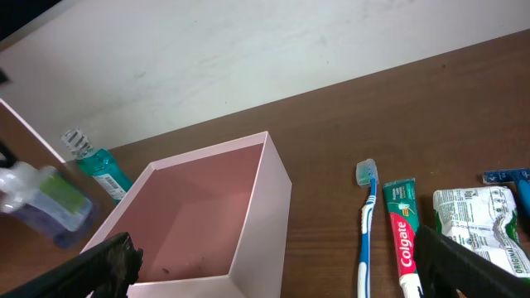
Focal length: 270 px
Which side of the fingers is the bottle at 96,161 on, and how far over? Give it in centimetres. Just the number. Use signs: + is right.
-26.3
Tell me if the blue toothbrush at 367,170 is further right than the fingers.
yes
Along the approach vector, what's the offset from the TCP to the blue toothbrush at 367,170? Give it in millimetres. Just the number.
216
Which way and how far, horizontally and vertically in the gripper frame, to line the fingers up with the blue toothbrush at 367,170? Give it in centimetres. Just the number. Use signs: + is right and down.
(12.6, 8.9)
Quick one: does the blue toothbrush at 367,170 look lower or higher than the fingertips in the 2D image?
higher
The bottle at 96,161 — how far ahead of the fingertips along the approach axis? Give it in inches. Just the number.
11.7
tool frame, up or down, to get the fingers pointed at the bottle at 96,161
down
